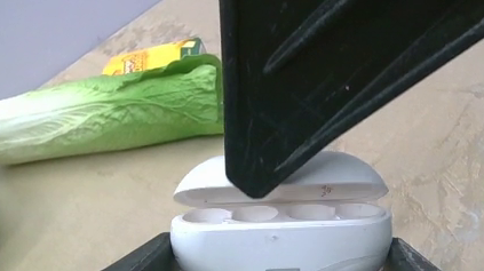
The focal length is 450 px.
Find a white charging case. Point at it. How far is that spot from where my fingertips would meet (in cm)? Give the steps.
Where the fingertips would meet: pixel (281, 251), depth ≈ 14.8 cm
White charging case: pixel (317, 237), depth ≈ 12.4 cm
Ahead = object depth − fingertip depth = 12.4 − 14.8 = -2.4 cm
Right of the fingertips ≈ 1.1 cm
Down from the fingertips ≈ -0.8 cm
Straight-line distance = √(ahead² + right² + down²) = √((-2.4)² + 1.1² + (-0.8)²) = 2.8 cm
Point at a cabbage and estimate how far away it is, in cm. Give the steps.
Position in the image: (173, 102)
Edge pixels: (86, 79), (98, 151)
Size in pixels = √((98 − 86)² + (151 − 79)²) = 73 px
True size ≈ 7.5 cm
Depth = focal length × true size / size in pixels = 450 × 7.5 / 73 = 46.2 cm
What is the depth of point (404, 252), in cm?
12.8
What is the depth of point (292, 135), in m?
0.114
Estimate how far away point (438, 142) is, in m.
0.404
